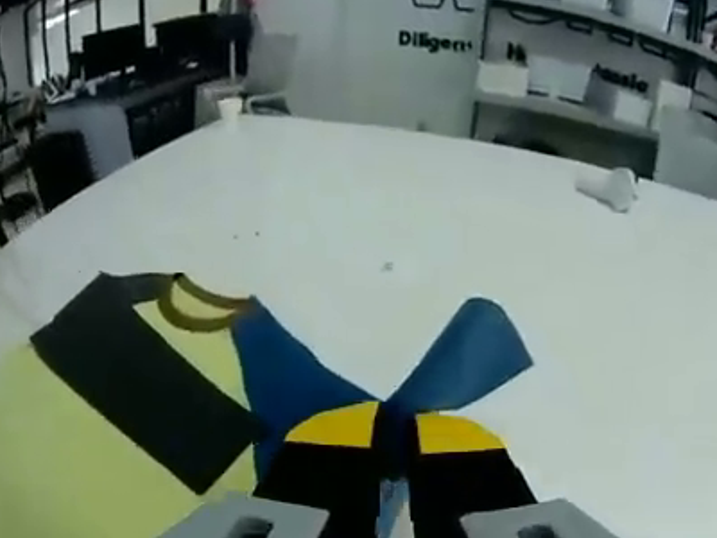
1. How far does the camera sit from the blue sleeve at 468,350? Report lengths in cm.
13.8 cm
2. Which of the two, the surface at 397,58 or the surface at 682,101, is further from the camera?
the surface at 397,58
3. The surface at 341,282 is how far from the camera? Report lengths in cm.
45.6 cm
4. Camera distance of the surface at 72,205? Report lengths in cm.
62.1 cm
5. What's the extra depth of the surface at 434,74 beyond the surface at 371,146? Report lengths in cm.
143.4 cm
6. Between the blue sleeve at 468,350 and the surface at 368,452, what's the distance? Report lengths in cm.
7.0 cm
